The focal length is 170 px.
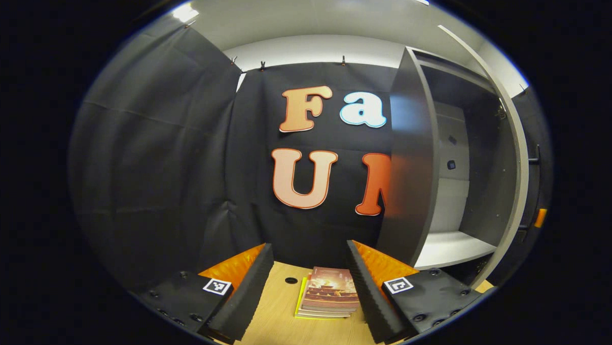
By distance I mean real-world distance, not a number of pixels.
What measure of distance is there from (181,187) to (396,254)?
822mm

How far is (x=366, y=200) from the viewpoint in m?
0.667

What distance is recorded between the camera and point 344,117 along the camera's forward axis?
2.432ft

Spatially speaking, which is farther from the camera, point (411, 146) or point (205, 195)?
point (205, 195)

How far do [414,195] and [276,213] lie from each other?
2.168ft

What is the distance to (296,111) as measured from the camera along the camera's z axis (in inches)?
31.38

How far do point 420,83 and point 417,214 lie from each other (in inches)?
13.23

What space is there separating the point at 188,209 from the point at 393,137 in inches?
36.48

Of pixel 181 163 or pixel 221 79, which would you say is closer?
pixel 181 163

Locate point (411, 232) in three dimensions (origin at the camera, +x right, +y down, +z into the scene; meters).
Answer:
(0.231, 0.150, 0.276)

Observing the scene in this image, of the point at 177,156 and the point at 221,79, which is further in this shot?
the point at 221,79

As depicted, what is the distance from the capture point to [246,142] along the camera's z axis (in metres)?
0.816

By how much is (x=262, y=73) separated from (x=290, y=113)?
1.528 feet

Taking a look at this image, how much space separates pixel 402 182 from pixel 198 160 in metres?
0.825

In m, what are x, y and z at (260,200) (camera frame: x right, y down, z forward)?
(-0.243, 0.169, 0.827)

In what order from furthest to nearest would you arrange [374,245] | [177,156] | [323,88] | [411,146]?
[323,88], [374,245], [177,156], [411,146]

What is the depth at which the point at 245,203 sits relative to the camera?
0.811 metres

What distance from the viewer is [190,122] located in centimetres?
57.8

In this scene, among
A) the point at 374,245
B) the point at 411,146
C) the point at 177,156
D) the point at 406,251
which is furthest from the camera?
the point at 374,245

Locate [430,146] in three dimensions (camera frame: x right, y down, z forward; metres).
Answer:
(0.243, -0.058, 0.245)

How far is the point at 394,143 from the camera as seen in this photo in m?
0.531

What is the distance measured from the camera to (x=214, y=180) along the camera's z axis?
2.408 feet

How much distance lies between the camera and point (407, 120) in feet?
1.219
